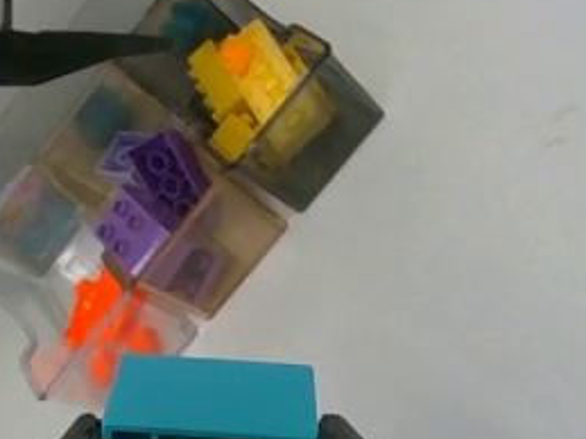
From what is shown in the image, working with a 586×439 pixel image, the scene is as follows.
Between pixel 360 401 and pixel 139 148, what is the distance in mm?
209

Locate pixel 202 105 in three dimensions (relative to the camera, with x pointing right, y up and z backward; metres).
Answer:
(-0.061, 0.075, -0.595)

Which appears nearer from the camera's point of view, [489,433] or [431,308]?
[489,433]

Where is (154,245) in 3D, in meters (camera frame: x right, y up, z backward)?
(-0.073, -0.014, -0.463)

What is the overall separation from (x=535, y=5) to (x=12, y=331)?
39.7 cm

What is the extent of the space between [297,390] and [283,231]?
1.208ft

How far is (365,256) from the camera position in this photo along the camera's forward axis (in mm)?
466

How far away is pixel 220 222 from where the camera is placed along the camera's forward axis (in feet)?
1.558

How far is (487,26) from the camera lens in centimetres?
48.9

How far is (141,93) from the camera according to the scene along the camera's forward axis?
1.927ft

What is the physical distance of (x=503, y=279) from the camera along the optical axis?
1.363ft

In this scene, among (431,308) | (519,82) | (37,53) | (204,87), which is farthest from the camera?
(204,87)

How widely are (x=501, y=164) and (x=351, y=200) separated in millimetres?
83

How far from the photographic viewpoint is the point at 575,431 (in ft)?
1.198

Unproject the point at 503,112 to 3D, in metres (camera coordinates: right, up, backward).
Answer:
(0.104, 0.053, -0.458)

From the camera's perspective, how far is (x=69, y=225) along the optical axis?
0.608 m

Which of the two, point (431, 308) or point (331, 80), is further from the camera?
point (331, 80)

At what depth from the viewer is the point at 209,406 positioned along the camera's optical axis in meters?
0.134

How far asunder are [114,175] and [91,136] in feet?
0.154

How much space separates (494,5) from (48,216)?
31.1 centimetres

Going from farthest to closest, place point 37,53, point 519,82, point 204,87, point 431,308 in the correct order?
1. point 204,87
2. point 519,82
3. point 431,308
4. point 37,53

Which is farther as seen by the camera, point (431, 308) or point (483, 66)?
point (483, 66)

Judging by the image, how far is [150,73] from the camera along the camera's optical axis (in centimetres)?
58.4
